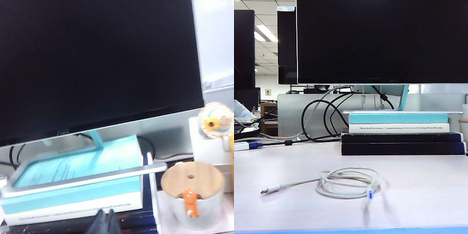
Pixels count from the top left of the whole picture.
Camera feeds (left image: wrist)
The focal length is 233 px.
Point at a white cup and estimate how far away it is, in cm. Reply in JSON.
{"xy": [192, 202], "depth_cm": 34.3}
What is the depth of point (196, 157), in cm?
44.3
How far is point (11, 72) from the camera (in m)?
0.393
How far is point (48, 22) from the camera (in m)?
0.370
